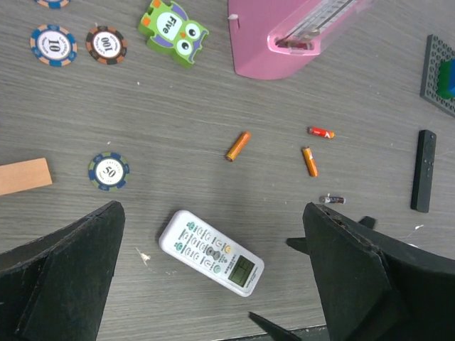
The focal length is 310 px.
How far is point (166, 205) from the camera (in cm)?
34.4
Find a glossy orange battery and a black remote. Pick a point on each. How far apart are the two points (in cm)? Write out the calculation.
Glossy orange battery: pixel (309, 159), depth ~ 43.2 cm
Black remote: pixel (426, 141), depth ~ 55.9 cm
Difference in the image plane ~ 25.5 cm
Depth difference = 55.9 - 43.2 = 12.7 cm
Total distance = sqrt(difference in the image plane**2 + depth difference**2) = sqrt(25.5**2 + 12.7**2) = 28.5 cm
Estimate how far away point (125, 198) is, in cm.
32.4
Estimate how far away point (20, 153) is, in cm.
28.2
